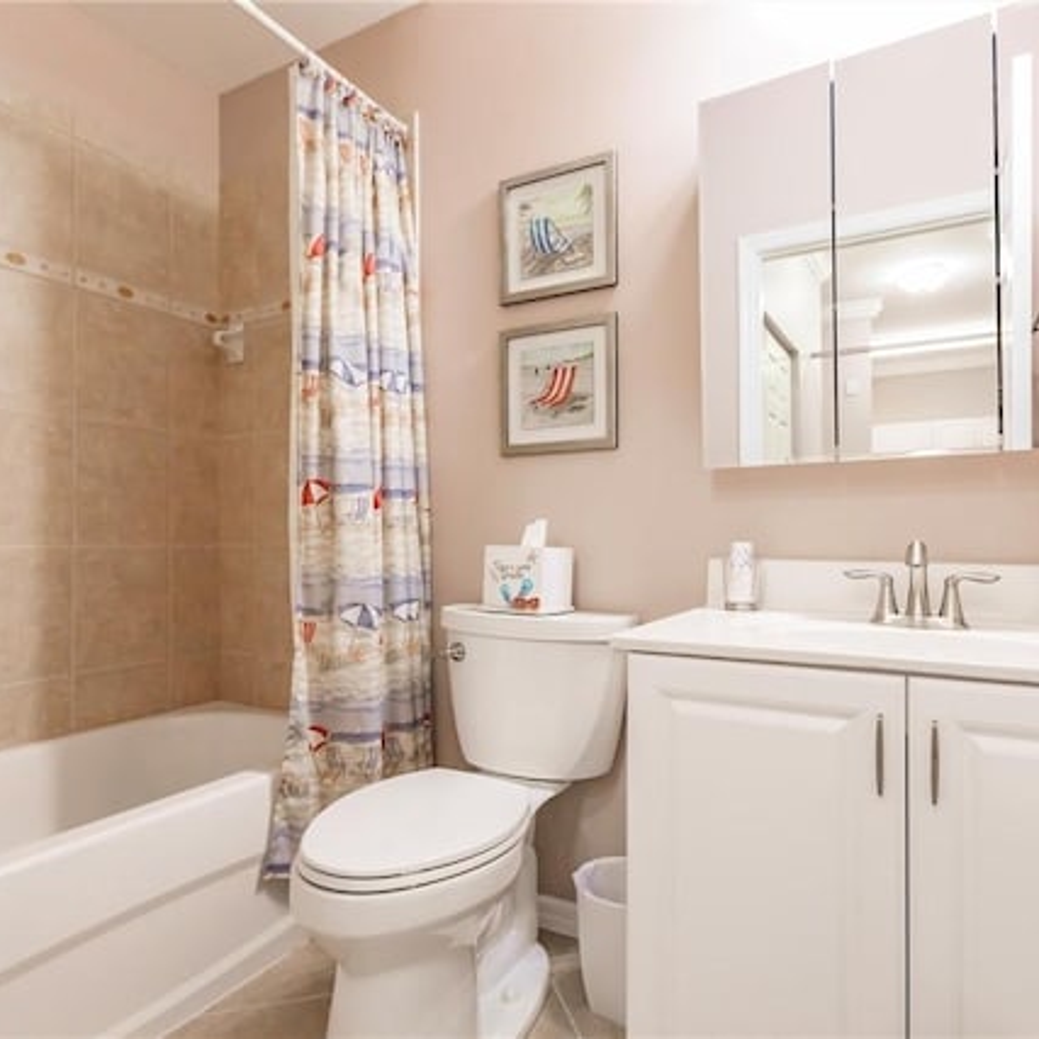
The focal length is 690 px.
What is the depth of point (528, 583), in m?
1.61
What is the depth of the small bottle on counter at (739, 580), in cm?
143.2
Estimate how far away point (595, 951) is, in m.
1.37
